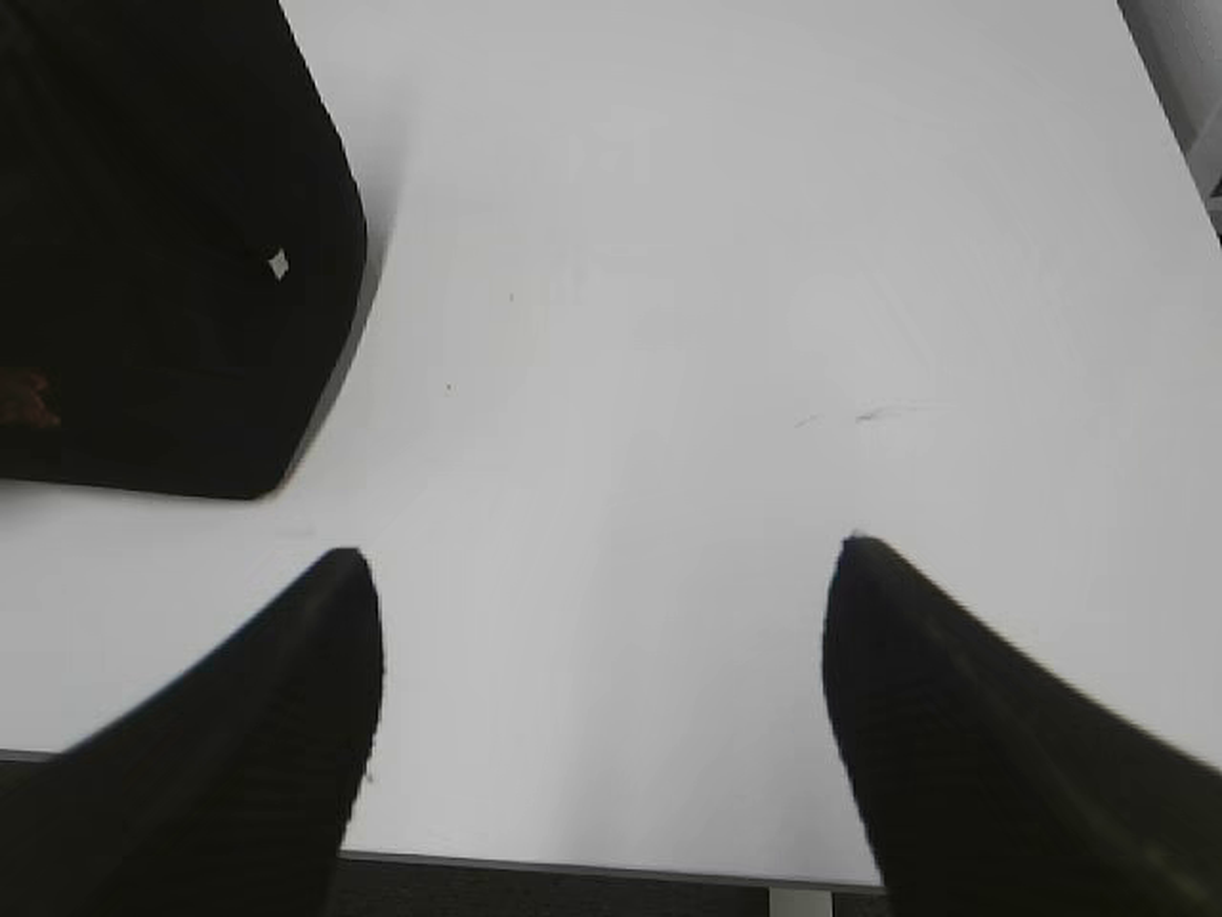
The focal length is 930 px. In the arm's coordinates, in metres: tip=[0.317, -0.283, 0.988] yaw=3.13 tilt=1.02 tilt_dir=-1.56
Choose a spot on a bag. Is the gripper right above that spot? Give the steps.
Bag: at (174, 230)
Spot straight below the gripper: (624, 883)
Offset right in the picture ≈ -0.146 m
Offset up in the picture ≈ 0.189 m
Picture right, in the arm's axes = (cos(yaw), sin(yaw)) = (cos(3.13), sin(3.13)) = (-1.000, 0.012)
Picture up, in the arm's axes = (-sin(yaw), cos(yaw)) = (-0.012, -1.000)
Move = offset right * picture right + offset up * picture up = -0.146 * (-1.000, 0.012) + 0.189 * (-0.012, -1.000) = (0.144, -0.191) m
New position = tip + move = (0.317, -0.283) + (0.144, -0.191) = (0.461, -0.474) m
Length of the move = sqrt(0.144^2 + (-0.191)^2) = 0.239 m
Lined up (within 0.02 m)? 0.239 >= 0.02, so no
